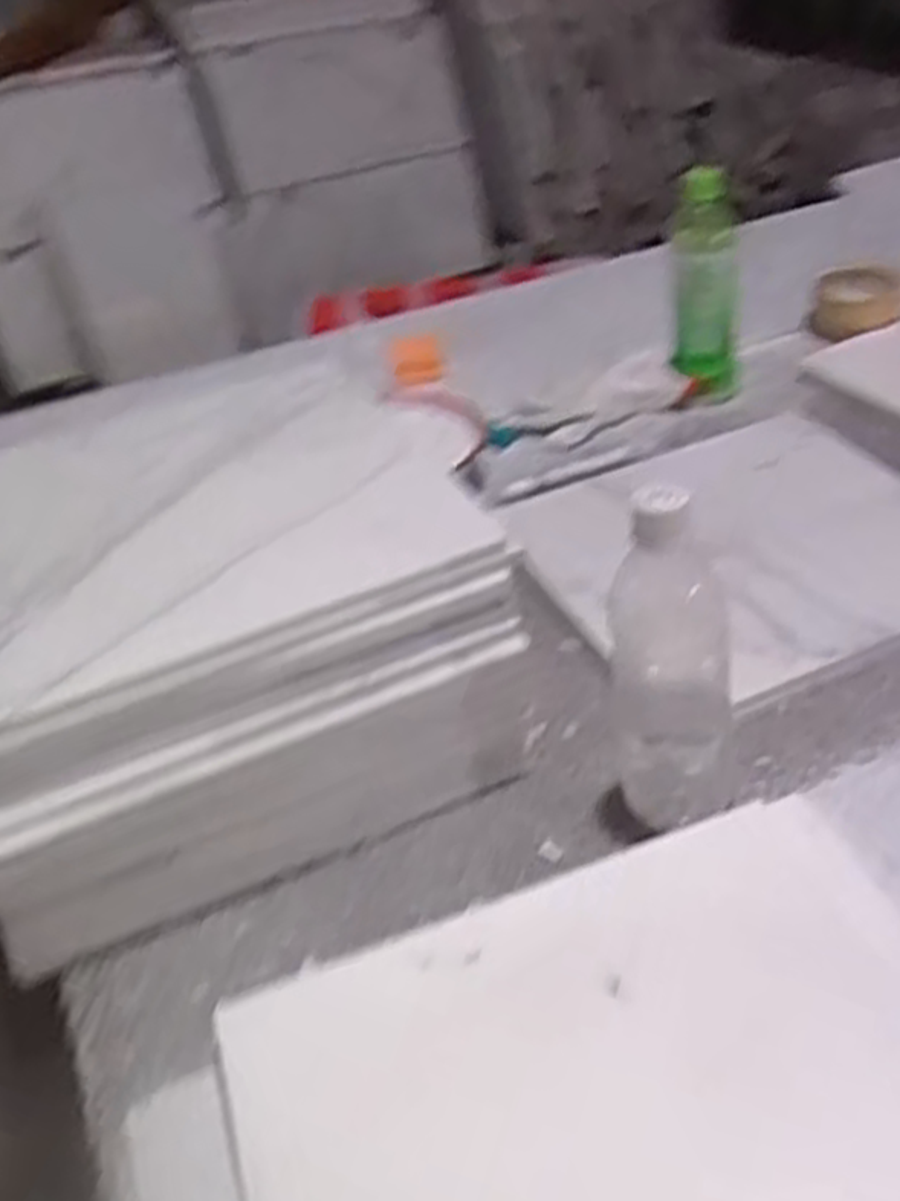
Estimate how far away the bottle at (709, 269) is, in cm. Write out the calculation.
Opposite edges: (704, 165), (704, 403)
Physical size ≈ 21.8 cm
Size in pixels = 403 − 165 = 238 px
Focal length ≈ 1170 px
Depth = focal length × physical size ÷ size in pixels = 1170 × 21.8 ÷ 238 = 107.2 cm
